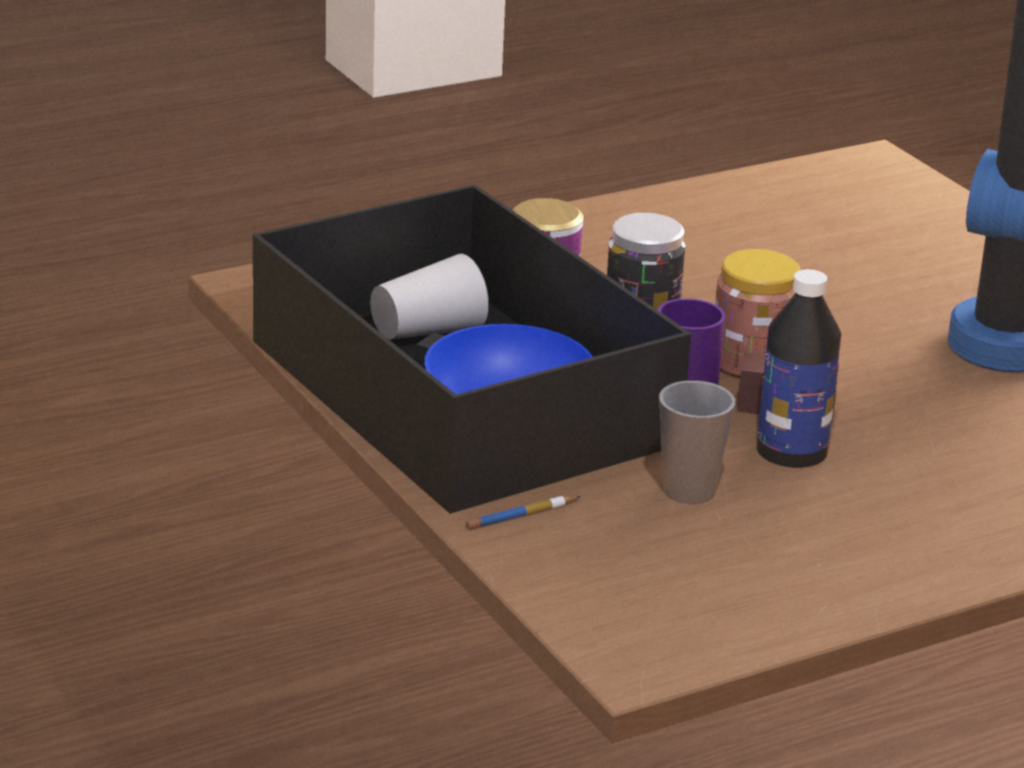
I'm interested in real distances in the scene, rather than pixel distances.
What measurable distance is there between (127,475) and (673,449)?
1.706m

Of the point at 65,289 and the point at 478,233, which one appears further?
the point at 65,289

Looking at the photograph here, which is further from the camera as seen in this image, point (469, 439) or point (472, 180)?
point (472, 180)

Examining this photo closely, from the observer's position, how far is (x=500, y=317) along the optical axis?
2.669 metres

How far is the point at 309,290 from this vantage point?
2469mm

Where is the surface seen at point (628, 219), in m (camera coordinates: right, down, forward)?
(0.117, -0.165, 2.576)

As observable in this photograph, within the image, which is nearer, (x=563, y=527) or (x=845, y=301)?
(x=563, y=527)

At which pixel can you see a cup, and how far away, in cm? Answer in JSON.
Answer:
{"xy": [431, 300], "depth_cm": 257.2}

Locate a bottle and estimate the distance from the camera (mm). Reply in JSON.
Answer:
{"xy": [799, 377], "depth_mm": 2383}

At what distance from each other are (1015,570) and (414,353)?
0.655m

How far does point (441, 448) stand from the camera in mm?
2314

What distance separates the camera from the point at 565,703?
341.2cm

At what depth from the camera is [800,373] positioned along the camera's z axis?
238.1cm

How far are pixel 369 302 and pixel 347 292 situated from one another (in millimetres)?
32

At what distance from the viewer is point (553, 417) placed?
2.349 metres

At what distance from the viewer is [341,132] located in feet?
16.593

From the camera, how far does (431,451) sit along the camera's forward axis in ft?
7.650

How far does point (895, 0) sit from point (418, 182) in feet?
5.010

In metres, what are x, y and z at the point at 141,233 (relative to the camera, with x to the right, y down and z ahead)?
(-0.664, -0.270, 4.617)
